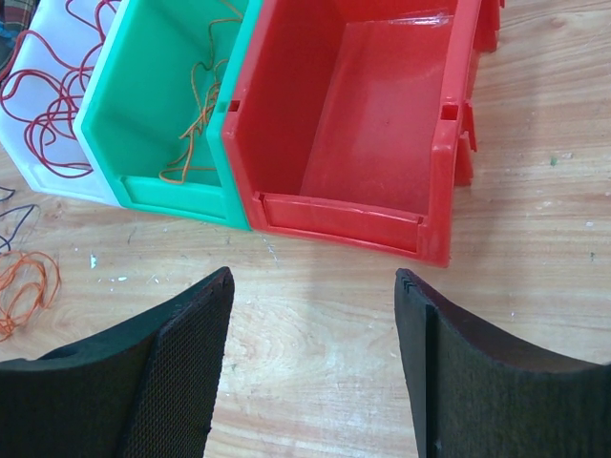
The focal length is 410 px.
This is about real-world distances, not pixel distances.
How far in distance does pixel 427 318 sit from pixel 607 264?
15.0 cm

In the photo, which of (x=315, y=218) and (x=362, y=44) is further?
(x=362, y=44)

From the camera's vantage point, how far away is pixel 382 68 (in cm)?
27.7

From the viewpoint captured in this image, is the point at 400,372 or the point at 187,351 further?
the point at 400,372

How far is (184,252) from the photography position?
1.042ft

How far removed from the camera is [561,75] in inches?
8.78

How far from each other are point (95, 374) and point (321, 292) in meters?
0.199

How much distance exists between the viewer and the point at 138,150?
309 millimetres

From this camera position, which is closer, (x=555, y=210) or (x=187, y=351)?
(x=187, y=351)

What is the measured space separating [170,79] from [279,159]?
13.4 cm

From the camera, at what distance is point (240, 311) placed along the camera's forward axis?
282 mm

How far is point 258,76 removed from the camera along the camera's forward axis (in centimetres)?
22.5

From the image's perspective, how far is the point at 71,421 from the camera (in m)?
0.059

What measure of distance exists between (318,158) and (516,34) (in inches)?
5.71

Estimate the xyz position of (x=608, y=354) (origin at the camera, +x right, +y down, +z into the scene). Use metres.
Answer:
(0.142, 0.059, 0.182)

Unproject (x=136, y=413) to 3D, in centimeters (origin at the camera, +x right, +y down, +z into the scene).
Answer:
(-3.1, 3.4, 7.7)

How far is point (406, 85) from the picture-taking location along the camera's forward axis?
0.265 meters

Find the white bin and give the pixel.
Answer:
(54, 181)

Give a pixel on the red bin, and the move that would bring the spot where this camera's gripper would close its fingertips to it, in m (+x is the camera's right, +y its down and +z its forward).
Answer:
[341,224], offset (0.016, -0.021, 0.072)
